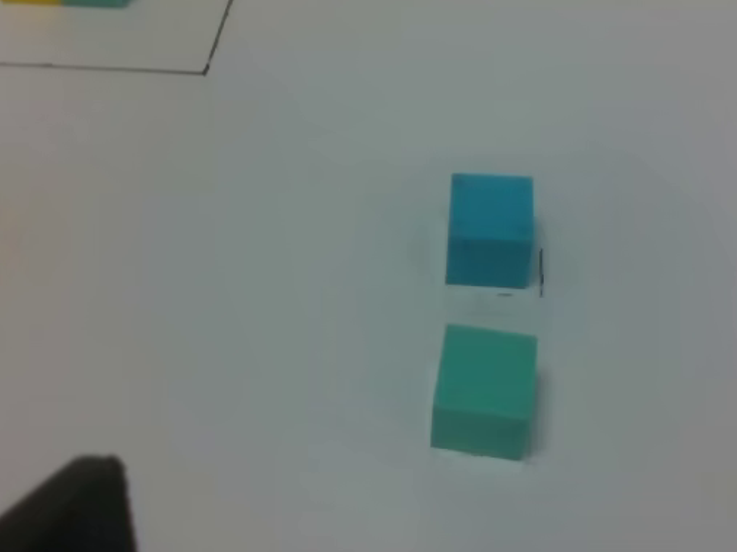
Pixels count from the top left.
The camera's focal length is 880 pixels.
As the crow flies, the teal cube at (486, 391) to the point at (268, 516) is 10.3 cm.
The sky-blue cube at (490, 227) lies at roughly 41.6 cm from the camera.
The teal cube at (486, 391) sits 36.4 cm from the camera.
The point at (694, 82) has a depth from the camera of 53.1 cm.
With the point at (263, 430) set to zero depth, the point at (391, 196) sits at 8.4 cm.
Between the point at (736, 305) and the point at (651, 504), the greater distance from the camera belongs to the point at (736, 305).
